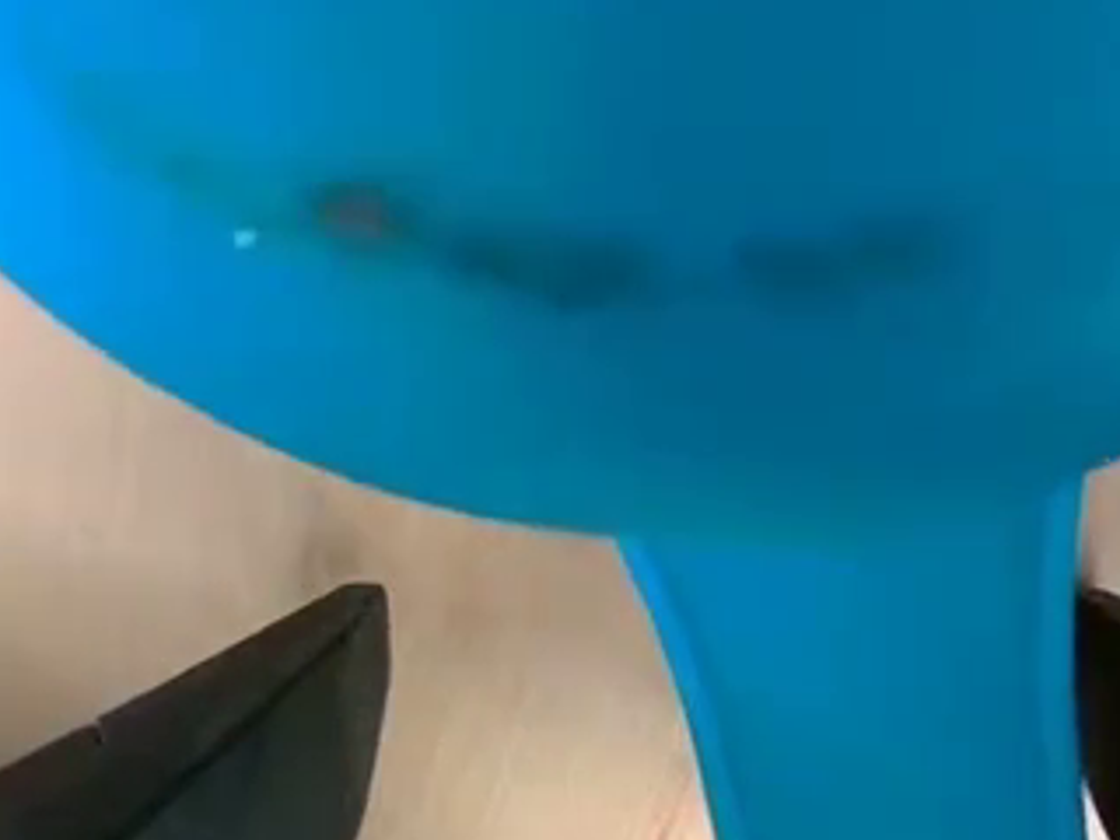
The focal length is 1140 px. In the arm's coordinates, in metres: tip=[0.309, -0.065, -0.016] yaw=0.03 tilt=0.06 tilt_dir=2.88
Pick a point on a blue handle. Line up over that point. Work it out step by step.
Blue handle: at (866, 652)
Going straight down, the gripper lands at: (720, 630)
Error right in the picture ≈ 0.011 m
Error up in the picture ≈ 0.006 m
Picture right, in the arm's axes = (cos(yaw), sin(yaw)) = (cos(0.03), sin(0.03)) = (1.000, 0.030)
Picture up, in the arm's axes = (-sin(yaw), cos(yaw)) = (-0.030, 1.000)
Move = error right × picture right + error up × picture up = 0.011 × (1.000, 0.030) + 0.006 × (-0.030, 1.000) = (0.011, 0.006) m
Target = tip + move = (0.309, -0.065) + (0.011, 0.006) = (0.320, -0.059) m
Distance to move = √(0.011² + 0.006²) = 0.013 m
Lined up before the move (within 0.02 m)? 0.013 < 0.02, so yes
